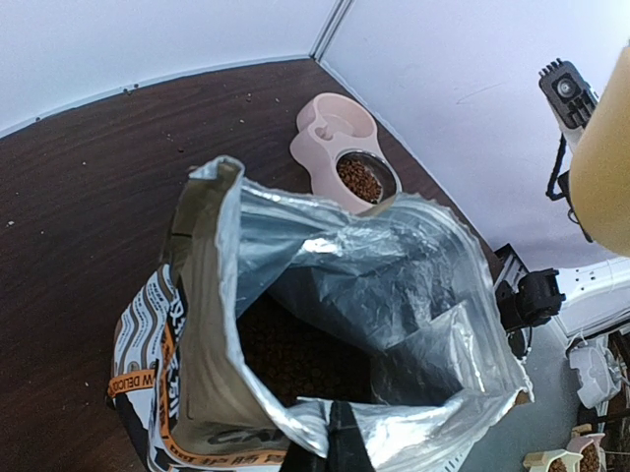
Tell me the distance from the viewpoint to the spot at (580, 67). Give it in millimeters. 436mm
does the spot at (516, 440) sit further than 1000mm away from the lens No
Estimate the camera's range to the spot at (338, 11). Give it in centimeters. 69.3cm
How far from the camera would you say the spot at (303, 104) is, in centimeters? 64.8cm
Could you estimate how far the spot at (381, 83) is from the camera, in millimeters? 745mm
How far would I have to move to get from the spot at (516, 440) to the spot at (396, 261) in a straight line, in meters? 0.537m
